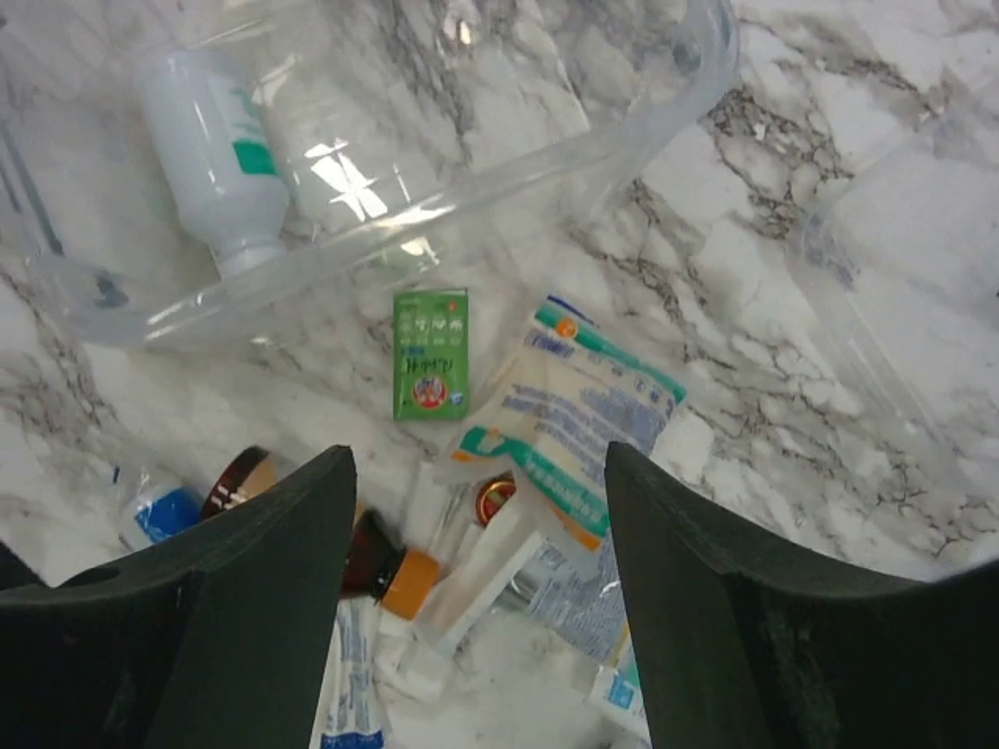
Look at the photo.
**Question:** How much is the width of the small green carton at pixel (x=431, y=319), in centimetres? Roughly is fine.
**Answer:** In reality, the small green carton at pixel (x=431, y=319) is 3 cm wide.

**Question:** Can you tell me whether the orange cap at pixel (x=417, y=573) or the small green carton at pixel (x=431, y=319) is the bigger object?
**Answer:** In the comparison of the orange cap at pixel (x=417, y=573) and the small green carton at pixel (x=431, y=319), the larger is the small green carton.

